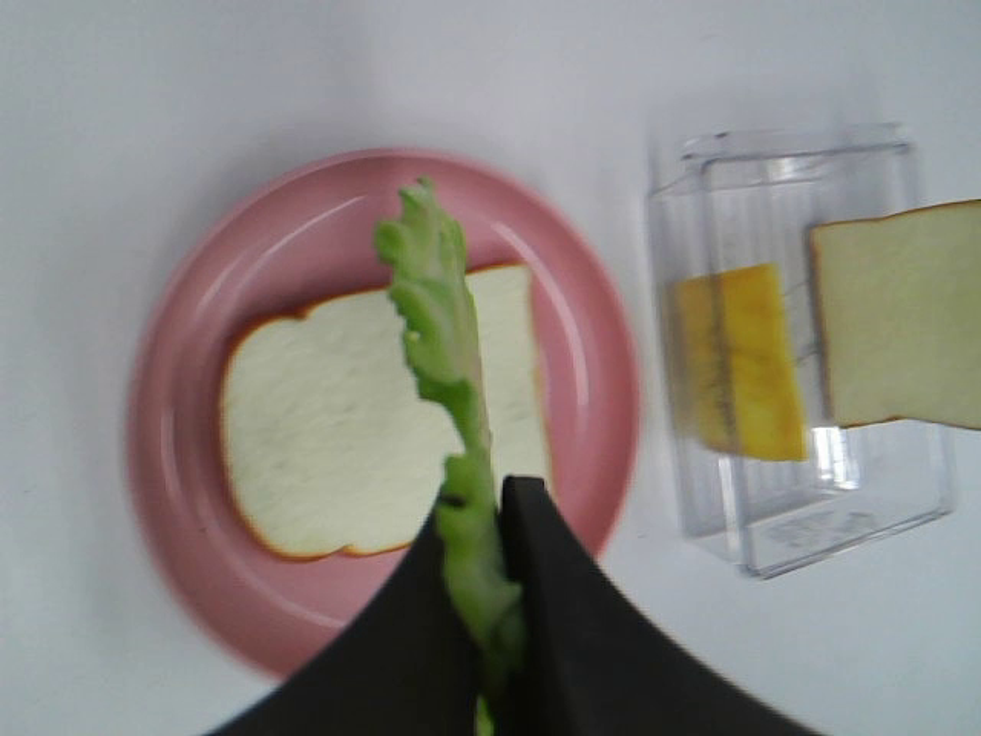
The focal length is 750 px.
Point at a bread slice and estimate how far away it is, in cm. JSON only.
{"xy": [897, 276], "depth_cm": 36.9}
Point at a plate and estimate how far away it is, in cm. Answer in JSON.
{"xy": [295, 246], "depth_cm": 30.1}
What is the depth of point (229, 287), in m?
0.289
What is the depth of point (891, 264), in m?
0.372
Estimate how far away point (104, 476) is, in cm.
28.0
